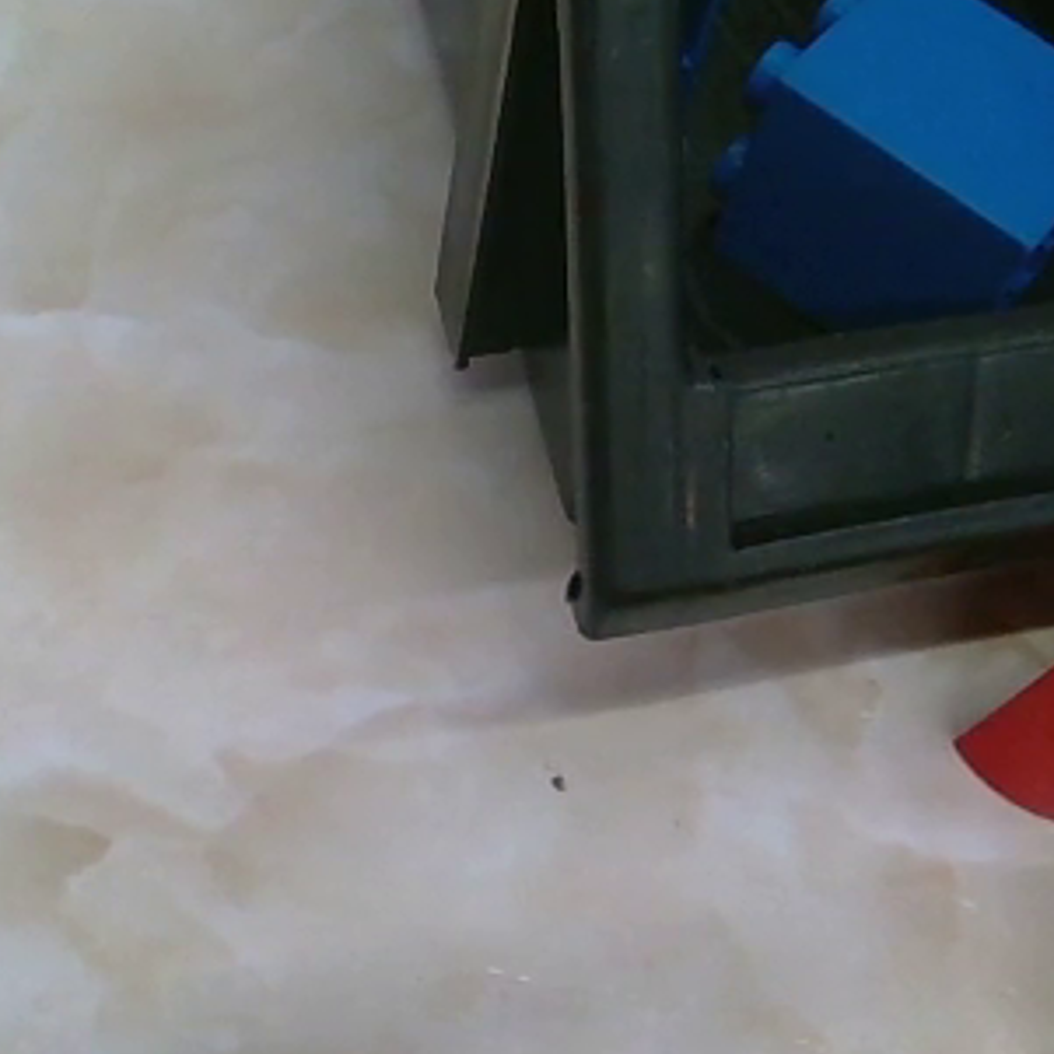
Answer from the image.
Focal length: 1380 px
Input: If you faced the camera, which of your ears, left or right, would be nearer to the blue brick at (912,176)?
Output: left
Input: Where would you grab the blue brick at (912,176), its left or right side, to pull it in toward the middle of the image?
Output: left
